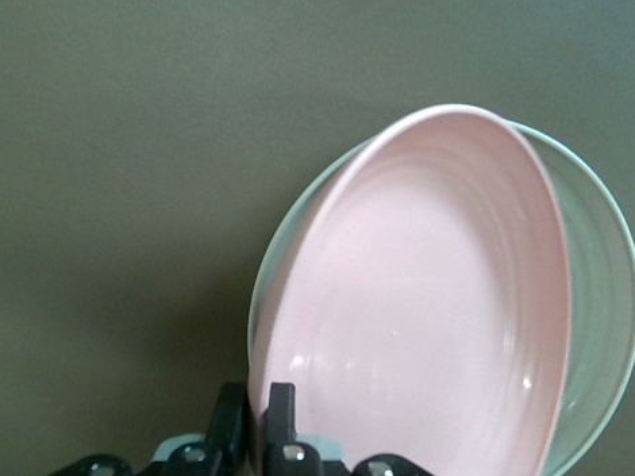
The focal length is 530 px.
Is it the case that the beige plate at [603, 292] is closer to the camera than the pink plate at [420, 321]? True or false?
false
Give me the depth of point [458, 260].
9.0 inches
How far away from the viewer does point [518, 461] sit?
9.8 inches
